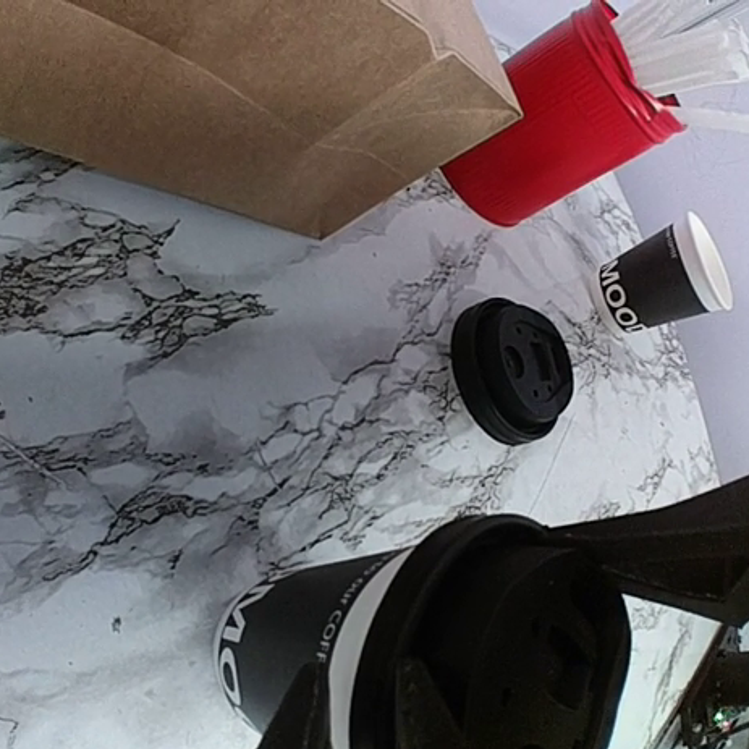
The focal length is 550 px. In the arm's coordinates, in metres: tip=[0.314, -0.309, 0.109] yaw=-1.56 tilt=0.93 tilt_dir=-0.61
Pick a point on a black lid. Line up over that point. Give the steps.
Black lid: at (510, 356)
Going straight down, the gripper lands at: (360, 682)
Gap right in the image ≈ 0.179 m
Gap up in the image ≈ 0.132 m
Image right, in the arm's axes = (cos(yaw), sin(yaw)) = (cos(-1.56), sin(-1.56)) = (0.011, -1.000)
Image up, in the arm's axes = (-sin(yaw), cos(yaw)) = (1.000, 0.011)
Move = gap right * image right + gap up * image up = 0.179 * (0.011, -1.000) + 0.132 * (1.000, 0.011) = (0.134, -0.178) m
Goal = tip + move = (0.314, -0.309) + (0.134, -0.178) = (0.448, -0.487) m
Length of the move = sqrt(0.134^2 + (-0.178)^2) = 0.223 m
Already lined up (within 0.02 m)? 0.223 >= 0.02, so no
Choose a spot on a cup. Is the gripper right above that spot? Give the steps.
Cup: at (672, 279)
Going straight down, the gripper lands at: (360, 682)
Gap right in the image ≈ 0.340 m
Gap up in the image ≈ 0.216 m
Image right, in the arm's axes = (cos(yaw), sin(yaw)) = (cos(-1.56), sin(-1.56)) = (0.011, -1.000)
Image up, in the arm's axes = (-sin(yaw), cos(yaw)) = (1.000, 0.011)
Move = gap right * image right + gap up * image up = 0.340 * (0.011, -1.000) + 0.216 * (1.000, 0.011) = (0.220, -0.338) m
Goal = tip + move = (0.314, -0.309) + (0.220, -0.338) = (0.534, -0.647) m
Length of the move = sqrt(0.220^2 + (-0.338)^2) = 0.403 m
Lined up (within 0.02 m)? 0.403 >= 0.02, so no
